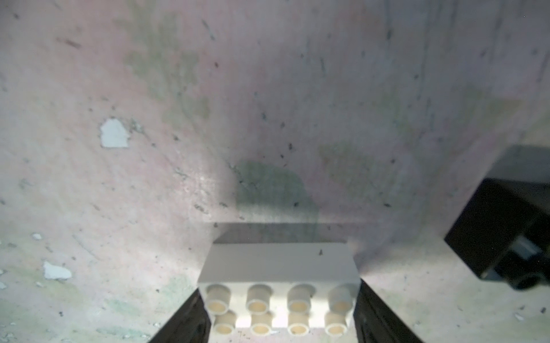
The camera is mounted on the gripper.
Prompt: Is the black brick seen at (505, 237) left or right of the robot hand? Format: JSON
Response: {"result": "right"}

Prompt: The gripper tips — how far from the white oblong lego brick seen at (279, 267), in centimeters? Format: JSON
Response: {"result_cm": 2.2}

